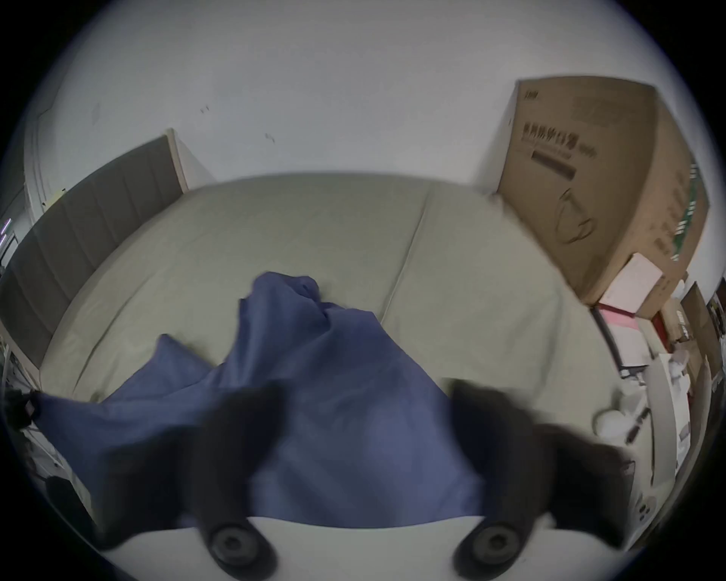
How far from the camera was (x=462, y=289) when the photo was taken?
0.295 metres

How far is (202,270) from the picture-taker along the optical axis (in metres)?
0.323

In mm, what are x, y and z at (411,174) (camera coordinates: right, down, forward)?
(186, -441, 726)

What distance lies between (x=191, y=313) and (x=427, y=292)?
1.145 ft

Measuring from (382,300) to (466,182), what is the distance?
71.8 centimetres

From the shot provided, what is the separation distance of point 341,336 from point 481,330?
17.4 cm

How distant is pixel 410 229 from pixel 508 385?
1.079 feet

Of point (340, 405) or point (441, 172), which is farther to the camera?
point (441, 172)

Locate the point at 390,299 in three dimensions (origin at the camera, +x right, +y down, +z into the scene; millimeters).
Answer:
(37, 11, 279)

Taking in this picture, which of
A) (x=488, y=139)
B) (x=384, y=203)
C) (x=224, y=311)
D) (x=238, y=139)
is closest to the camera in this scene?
(x=224, y=311)

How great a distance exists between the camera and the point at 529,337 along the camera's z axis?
234 mm

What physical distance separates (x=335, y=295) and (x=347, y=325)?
0.214ft

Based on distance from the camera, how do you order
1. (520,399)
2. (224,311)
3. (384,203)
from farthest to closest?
(384,203) > (224,311) > (520,399)

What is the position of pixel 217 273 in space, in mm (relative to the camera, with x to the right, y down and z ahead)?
(-250, -30, 316)

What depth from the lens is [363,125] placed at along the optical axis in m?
0.620

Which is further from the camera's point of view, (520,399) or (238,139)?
(238,139)

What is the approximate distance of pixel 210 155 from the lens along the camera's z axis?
27.97 inches

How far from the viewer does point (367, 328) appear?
0.231 metres

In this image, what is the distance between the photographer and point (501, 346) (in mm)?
226

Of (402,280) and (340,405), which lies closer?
(340,405)

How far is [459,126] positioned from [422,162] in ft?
0.668

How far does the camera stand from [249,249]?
0.364m

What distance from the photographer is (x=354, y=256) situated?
34.6cm
